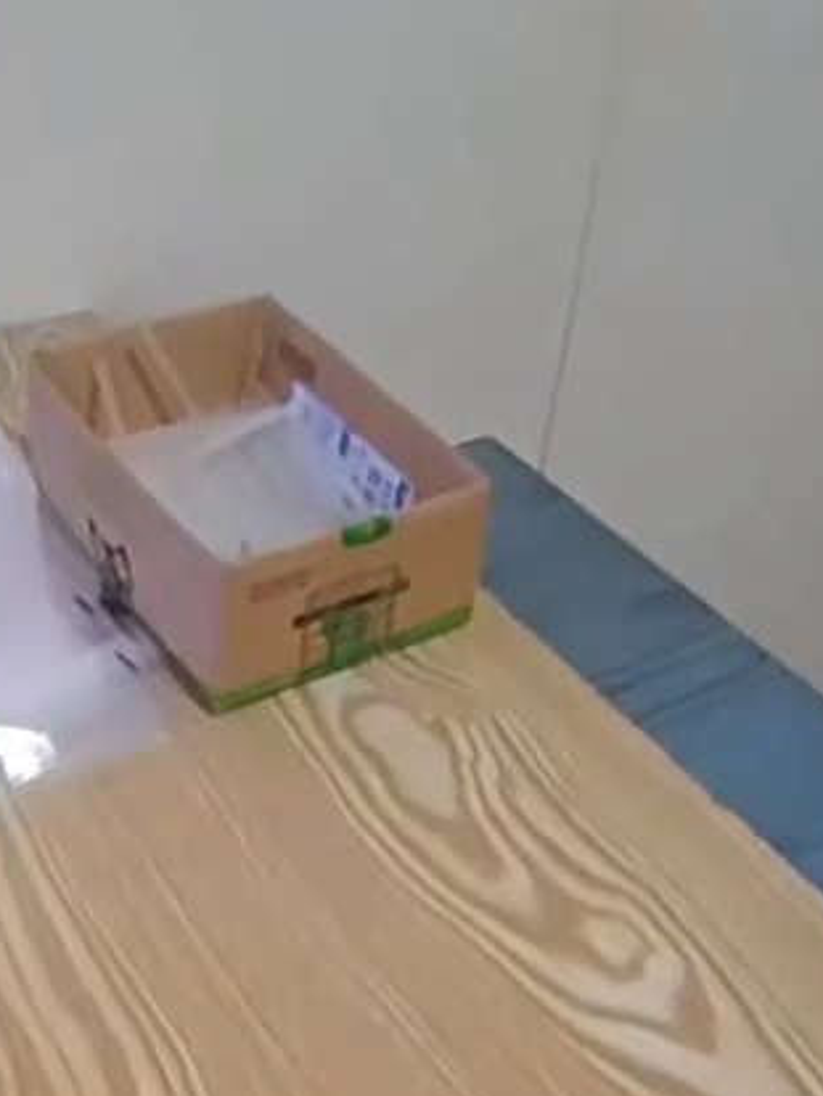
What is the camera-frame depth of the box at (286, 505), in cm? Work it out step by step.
Edges: (101, 589), (466, 459)
True span across the line of sight ≈ 16.2 cm
Span in pixels = √((466 − 101)² + (589 − 459)²) = 387 px
Focal length ≈ 1540 px
Distance = focal length × true span ÷ span in pixels = 1540 × 16.2 ÷ 387 = 64.5 cm
